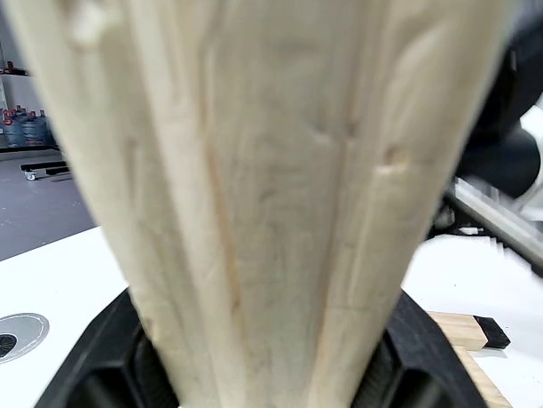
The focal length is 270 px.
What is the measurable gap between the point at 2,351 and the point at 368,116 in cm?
32.6

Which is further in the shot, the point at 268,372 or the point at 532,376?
the point at 532,376

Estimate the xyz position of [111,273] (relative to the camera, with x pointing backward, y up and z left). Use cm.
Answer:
(-32.6, -8.5, 19.6)

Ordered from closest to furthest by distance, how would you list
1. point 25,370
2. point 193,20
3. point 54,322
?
point 193,20, point 25,370, point 54,322

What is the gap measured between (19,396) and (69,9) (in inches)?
10.65

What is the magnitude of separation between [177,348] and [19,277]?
14.31 inches

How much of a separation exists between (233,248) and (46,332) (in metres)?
0.29

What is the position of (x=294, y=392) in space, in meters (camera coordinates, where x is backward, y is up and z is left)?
(-0.061, -0.044, -0.005)

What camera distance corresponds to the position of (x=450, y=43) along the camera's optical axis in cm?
3.8

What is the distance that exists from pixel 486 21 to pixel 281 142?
0.103ft

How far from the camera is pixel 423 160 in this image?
0.139ft

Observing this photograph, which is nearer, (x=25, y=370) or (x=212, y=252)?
(x=212, y=252)

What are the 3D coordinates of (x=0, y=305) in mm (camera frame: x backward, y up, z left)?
(-258, -100, 270)

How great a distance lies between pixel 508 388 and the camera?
235mm

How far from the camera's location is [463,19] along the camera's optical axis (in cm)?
3.7

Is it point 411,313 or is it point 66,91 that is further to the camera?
point 411,313

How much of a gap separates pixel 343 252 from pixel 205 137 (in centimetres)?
3.0

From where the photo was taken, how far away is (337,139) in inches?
1.65

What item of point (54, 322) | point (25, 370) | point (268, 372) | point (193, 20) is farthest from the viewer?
point (54, 322)

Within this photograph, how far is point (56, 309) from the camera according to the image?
10.38 inches

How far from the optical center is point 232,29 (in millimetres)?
37

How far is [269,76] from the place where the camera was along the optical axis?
0.04 meters

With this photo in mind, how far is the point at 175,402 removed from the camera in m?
0.06
